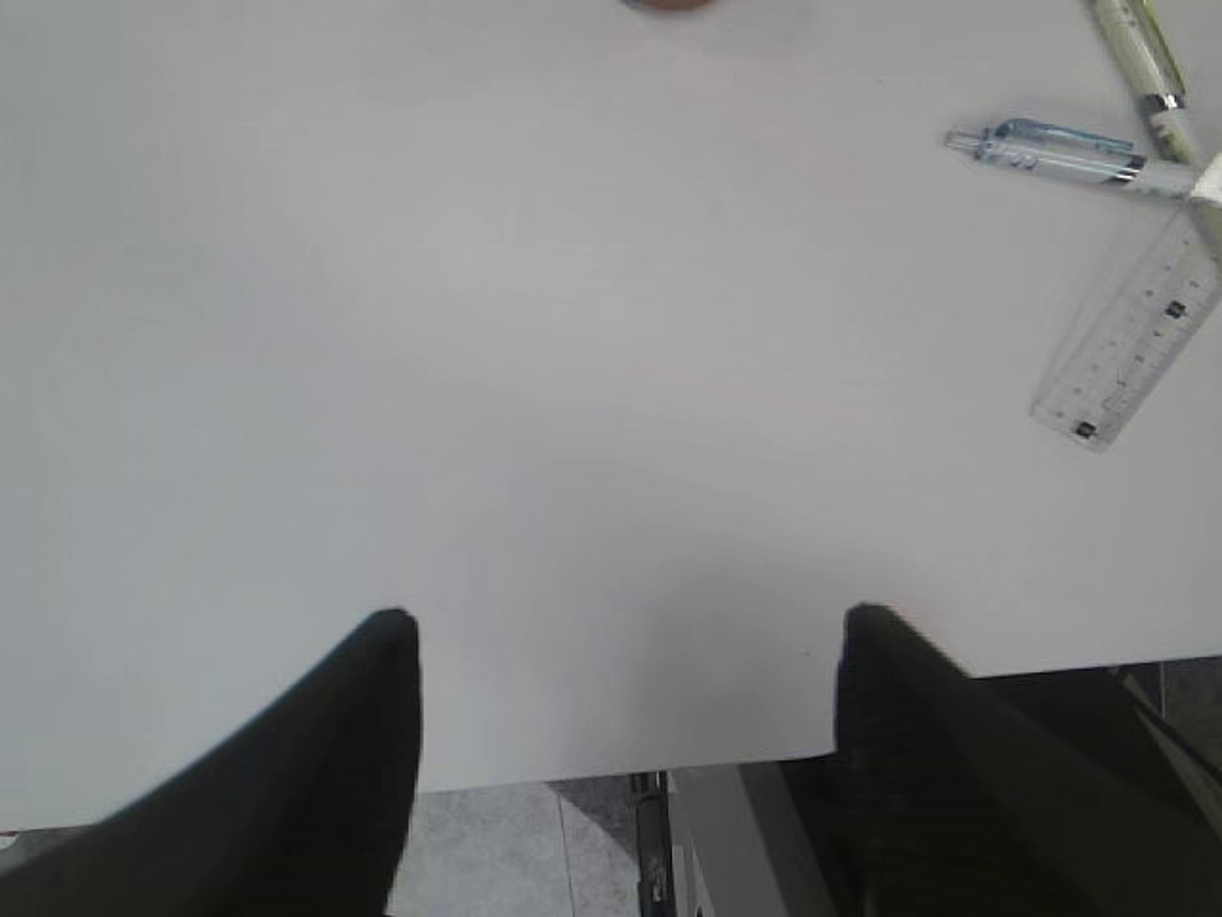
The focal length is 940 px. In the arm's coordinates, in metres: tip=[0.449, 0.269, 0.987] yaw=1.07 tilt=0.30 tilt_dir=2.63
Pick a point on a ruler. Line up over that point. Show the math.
Ruler: at (1096, 390)
Where the gripper would land: (617, 471)
Offset right in the picture ≈ 0.171 m
Offset up in the picture ≈ 0.032 m
Picture right, in the arm's axes = (cos(yaw), sin(yaw)) = (cos(1.07), sin(1.07)) = (0.480, 0.877)
Picture up, in the arm's axes = (-sin(yaw), cos(yaw)) = (-0.877, 0.480)
Move = offset right * picture right + offset up * picture up = 0.171 * (0.480, 0.877) + 0.032 * (-0.877, 0.480) = (0.054, 0.165) m
Goal = tip + move = (0.449, 0.269) + (0.054, 0.165) = (0.503, 0.434) m
Distance to move = sqrt(0.054^2 + 0.165^2) = 0.174 m
Lined up already (within 0.02 m)? 0.174 >= 0.02, so no
